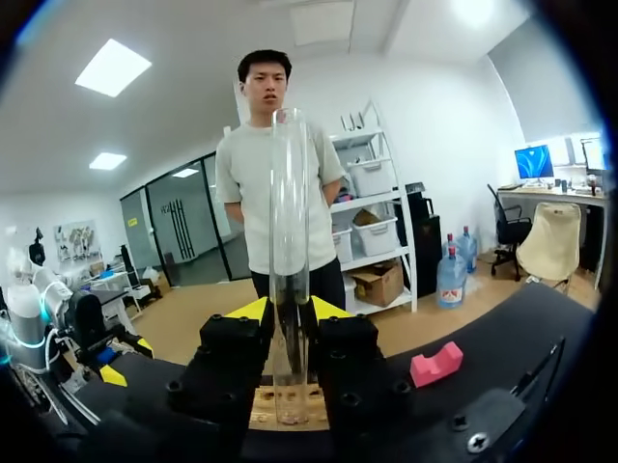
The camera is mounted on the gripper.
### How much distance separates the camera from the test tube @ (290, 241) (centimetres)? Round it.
11 centimetres

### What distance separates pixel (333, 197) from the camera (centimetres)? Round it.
84 centimetres

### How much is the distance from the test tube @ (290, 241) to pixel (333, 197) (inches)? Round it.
30 inches

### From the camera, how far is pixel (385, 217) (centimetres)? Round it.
144 centimetres

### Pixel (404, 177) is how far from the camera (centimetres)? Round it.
174 centimetres

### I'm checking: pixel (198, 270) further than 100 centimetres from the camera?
yes

